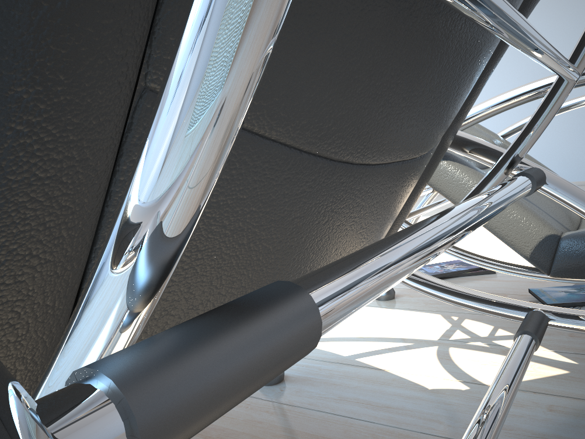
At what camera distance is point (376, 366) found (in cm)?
136

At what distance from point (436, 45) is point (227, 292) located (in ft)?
0.74

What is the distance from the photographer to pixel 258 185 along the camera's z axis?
321 mm

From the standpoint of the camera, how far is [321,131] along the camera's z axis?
1.08 feet

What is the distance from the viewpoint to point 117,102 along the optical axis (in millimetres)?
228

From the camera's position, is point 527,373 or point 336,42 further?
point 527,373

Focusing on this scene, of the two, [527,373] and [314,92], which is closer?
[314,92]

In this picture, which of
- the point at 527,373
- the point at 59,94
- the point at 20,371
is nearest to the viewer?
the point at 59,94

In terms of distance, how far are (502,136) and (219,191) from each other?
154cm

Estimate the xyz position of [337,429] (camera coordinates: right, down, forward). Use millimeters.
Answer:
(94, 436, 1073)

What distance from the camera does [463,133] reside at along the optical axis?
78cm

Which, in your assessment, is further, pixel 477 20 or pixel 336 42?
pixel 336 42

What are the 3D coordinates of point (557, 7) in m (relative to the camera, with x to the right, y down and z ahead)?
(2.57, -2.06, 5.03)

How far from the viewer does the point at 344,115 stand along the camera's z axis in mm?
332

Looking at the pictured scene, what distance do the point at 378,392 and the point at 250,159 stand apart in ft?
3.41

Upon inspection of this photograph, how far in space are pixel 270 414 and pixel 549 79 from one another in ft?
2.90

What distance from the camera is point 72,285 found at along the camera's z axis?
276 millimetres

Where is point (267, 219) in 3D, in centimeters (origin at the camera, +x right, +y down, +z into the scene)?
(-2, 0, 35)

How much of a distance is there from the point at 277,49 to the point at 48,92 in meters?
0.12

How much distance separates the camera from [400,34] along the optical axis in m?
0.32

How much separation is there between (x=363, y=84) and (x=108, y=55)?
0.17 m

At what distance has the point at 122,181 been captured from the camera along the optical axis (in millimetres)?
264

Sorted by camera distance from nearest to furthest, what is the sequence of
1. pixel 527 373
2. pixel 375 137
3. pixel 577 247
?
pixel 375 137 → pixel 577 247 → pixel 527 373
